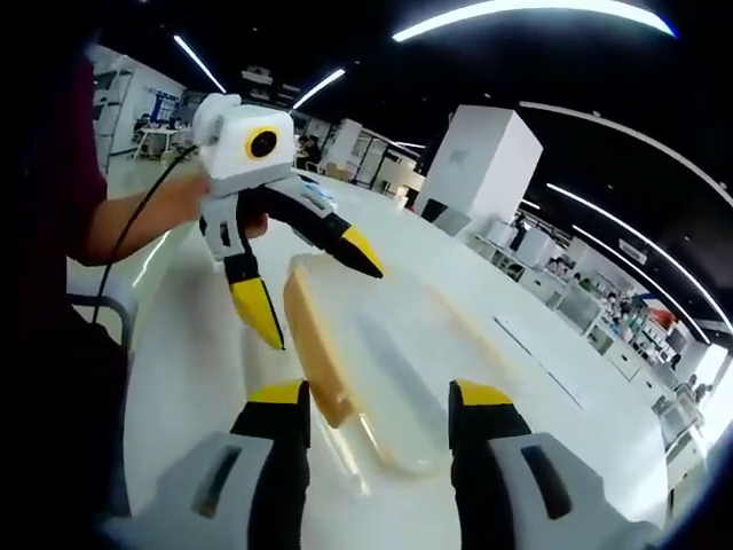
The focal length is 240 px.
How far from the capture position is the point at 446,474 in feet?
0.462

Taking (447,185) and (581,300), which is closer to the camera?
(581,300)

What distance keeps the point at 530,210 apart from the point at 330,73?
17.981 ft

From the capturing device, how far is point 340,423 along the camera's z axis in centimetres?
9.9

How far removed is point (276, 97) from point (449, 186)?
5.148m

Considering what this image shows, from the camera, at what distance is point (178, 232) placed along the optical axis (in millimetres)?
276

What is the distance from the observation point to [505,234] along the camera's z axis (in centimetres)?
249.9

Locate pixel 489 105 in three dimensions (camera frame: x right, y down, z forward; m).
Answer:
(1.536, -2.441, 2.528)

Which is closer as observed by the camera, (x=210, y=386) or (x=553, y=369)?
(x=210, y=386)

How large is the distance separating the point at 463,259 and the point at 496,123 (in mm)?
2759

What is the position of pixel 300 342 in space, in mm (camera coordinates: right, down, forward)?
(-50, 40, 142)

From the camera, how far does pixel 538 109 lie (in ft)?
6.595

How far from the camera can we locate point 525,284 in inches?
83.32

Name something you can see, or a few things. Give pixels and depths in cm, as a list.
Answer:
- amber latch (312, 350): 13.1 cm

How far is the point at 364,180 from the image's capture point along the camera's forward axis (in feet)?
18.880

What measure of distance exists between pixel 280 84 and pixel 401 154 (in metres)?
3.653

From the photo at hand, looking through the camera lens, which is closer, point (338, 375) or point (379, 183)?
point (338, 375)

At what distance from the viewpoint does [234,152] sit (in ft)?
0.424
